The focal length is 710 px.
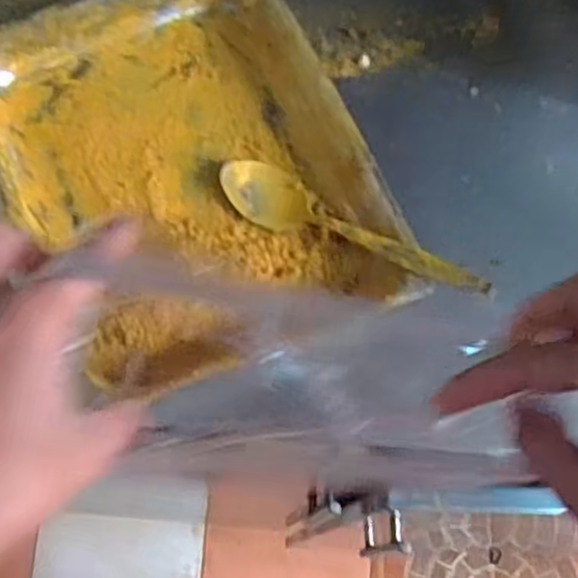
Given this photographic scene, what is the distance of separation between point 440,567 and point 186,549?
45.0cm

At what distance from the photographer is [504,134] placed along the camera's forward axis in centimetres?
53.3

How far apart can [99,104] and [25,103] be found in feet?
0.175

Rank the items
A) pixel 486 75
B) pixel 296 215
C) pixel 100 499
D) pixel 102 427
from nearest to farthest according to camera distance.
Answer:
pixel 102 427 < pixel 296 215 < pixel 486 75 < pixel 100 499

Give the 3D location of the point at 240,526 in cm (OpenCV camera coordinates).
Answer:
(-8.6, 42.0, 120.4)

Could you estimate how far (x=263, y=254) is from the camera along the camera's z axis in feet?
1.516

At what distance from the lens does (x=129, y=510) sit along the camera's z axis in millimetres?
1091

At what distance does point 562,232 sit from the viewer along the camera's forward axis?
50.1cm

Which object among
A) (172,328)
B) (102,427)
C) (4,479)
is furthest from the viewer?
(172,328)

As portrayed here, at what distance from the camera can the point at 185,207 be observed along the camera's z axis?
0.475 meters

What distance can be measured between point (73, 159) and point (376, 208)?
205 millimetres

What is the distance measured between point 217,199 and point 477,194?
0.586 ft

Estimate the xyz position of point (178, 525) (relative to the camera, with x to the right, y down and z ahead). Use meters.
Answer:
(-0.190, 0.406, 1.160)

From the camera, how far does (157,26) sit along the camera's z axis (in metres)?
0.519

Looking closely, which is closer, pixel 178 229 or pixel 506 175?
pixel 178 229

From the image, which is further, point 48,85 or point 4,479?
point 48,85

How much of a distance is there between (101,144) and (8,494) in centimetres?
33.5

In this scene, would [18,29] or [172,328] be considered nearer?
[172,328]

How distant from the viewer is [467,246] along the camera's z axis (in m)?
0.496

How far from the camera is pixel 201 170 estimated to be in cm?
49.0

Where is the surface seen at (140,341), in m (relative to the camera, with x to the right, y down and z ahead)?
(-0.092, 0.033, 0.426)

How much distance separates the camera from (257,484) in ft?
3.971

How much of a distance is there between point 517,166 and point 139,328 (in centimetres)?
28.5
